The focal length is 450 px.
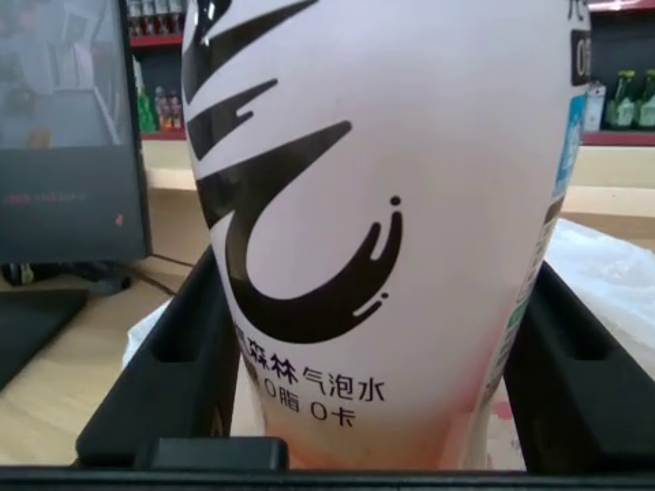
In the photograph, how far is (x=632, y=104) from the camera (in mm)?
1513

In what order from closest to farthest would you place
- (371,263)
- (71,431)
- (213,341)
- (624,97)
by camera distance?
(371,263), (213,341), (71,431), (624,97)

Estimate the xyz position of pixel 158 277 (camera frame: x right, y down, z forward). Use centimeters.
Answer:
(-22.6, 4.3, 59.6)

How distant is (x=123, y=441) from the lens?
0.066 meters

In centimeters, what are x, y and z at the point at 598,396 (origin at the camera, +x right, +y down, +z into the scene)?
(4.4, 2.5, 7.2)

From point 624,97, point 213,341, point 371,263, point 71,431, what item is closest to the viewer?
point 371,263

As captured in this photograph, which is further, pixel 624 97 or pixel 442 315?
pixel 624 97

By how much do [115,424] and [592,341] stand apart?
8.6 centimetres

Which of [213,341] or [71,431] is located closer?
[213,341]

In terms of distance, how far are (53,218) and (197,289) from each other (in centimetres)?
38.1

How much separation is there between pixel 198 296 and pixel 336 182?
0.050 m

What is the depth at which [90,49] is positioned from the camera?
0.379m

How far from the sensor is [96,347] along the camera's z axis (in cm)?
46.6

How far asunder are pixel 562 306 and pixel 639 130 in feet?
5.956

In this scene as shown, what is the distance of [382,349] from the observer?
0.238 ft

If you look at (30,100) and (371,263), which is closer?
(371,263)

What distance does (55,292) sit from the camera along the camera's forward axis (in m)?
0.545

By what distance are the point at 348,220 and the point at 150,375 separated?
45 millimetres

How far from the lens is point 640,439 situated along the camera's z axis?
65 mm

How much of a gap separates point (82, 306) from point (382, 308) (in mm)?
554

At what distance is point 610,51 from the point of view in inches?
64.47

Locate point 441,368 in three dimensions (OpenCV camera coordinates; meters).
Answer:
(0.019, 0.021, 0.076)

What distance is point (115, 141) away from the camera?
0.393m
